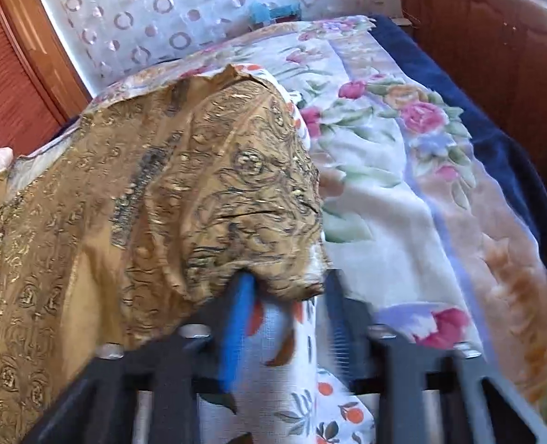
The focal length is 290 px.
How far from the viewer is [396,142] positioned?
1.563 ft

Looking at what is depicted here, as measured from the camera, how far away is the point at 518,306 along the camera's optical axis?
0.850 ft

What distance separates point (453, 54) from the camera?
1063 millimetres

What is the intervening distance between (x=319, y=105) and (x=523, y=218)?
480 mm

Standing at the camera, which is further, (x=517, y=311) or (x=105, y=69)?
(x=105, y=69)

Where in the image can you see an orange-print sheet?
[327, 422]

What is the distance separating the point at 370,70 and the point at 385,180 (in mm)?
429

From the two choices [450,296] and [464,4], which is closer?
[450,296]

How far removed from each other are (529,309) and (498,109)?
1.041 metres

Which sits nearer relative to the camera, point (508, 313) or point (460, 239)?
point (508, 313)

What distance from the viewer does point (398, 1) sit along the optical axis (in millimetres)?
1328

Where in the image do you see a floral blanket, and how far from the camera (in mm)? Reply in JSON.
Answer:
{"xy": [406, 166], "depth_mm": 435}

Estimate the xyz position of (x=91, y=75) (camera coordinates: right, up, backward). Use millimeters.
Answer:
(-1438, 1107, -1720)

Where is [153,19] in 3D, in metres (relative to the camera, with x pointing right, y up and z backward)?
(-0.817, 1.322, -1.464)

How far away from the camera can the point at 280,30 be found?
1.026 meters

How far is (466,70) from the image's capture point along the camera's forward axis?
1007 millimetres

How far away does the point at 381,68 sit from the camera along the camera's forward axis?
26.44 inches

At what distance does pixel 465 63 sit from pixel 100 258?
151.2 centimetres

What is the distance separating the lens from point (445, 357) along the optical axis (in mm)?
61
